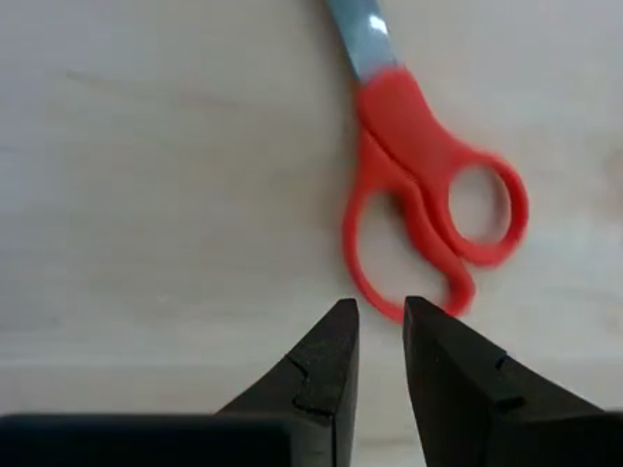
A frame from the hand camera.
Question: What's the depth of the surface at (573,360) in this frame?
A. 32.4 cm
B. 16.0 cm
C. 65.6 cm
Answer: B. 16.0 cm

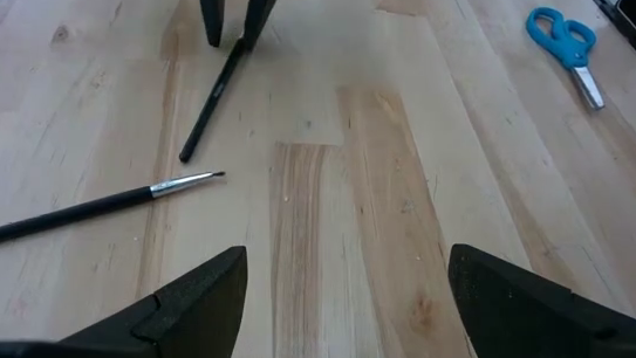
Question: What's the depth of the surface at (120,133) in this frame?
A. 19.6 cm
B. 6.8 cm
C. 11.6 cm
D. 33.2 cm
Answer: A. 19.6 cm

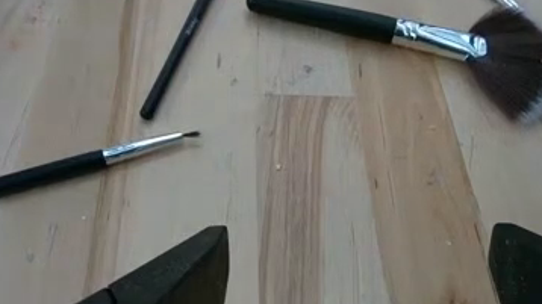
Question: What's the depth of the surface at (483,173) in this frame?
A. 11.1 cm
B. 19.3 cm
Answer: B. 19.3 cm

